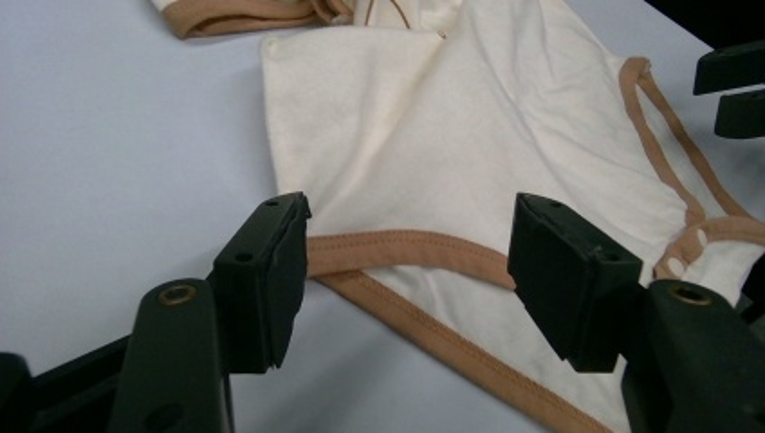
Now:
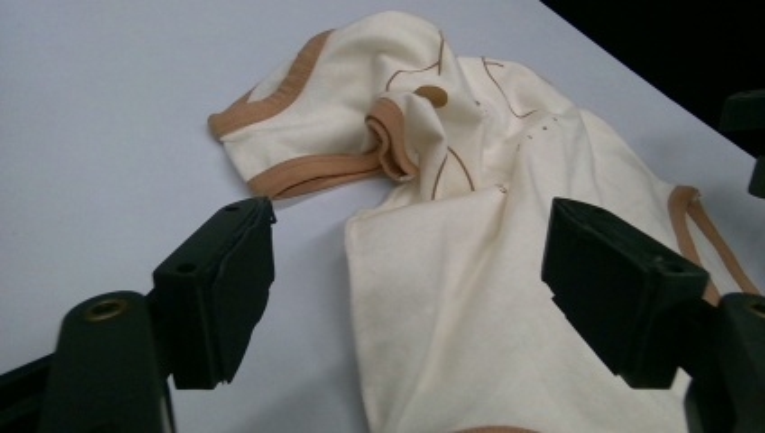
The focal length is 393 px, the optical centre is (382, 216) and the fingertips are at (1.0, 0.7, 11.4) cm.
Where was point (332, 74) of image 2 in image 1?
out of view
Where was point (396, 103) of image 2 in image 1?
out of view
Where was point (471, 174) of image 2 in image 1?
[407, 15]
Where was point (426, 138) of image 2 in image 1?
out of view
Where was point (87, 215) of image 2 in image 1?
out of view
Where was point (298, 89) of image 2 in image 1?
out of view
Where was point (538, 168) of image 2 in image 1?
[481, 21]
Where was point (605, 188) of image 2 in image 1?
[554, 55]
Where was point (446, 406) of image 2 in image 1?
[367, 205]
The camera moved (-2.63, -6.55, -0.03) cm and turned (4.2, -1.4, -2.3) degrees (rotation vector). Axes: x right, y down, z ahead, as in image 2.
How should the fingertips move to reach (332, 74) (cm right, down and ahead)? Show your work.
Match in image 1: out of view, so can't triangulate
Depth ≈ 20.3 cm
Right of the camera = (x − centre x) × depth ÷ focal length = (332 − 382) × 20.3 ÷ 393 = -2.6 cm
Down from the camera = (y − centre y) × depth ÷ focal length = (74 − 216) × 20.3 ÷ 393 = -7.3 cm
Offset = (right, down, depth) − fingertips = (-2.6, -7.3, 20.3) − (1.0, 0.7, 11.4) = (-3.6, -8.0, 8.9) cm
Between the fingers? no
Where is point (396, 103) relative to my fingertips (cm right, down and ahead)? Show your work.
Match in image 1: out of view, so can't triangulate
Depth ≈ 18.3 cm
Right of the camera = (x − centre x) × depth ÷ focal length = (396 − 382) × 18.3 ÷ 393 = 0.7 cm
Down from the camera = (y − centre y) × depth ÷ focal length = (103 − 216) × 18.3 ÷ 393 = -5.3 cm
Offset = (right, down, depth) − fingertips = (0.7, -5.3, 18.3) − (1.0, 0.7, 11.4) = (-0.3, -6.0, 6.9) cm
Between the fingers? no
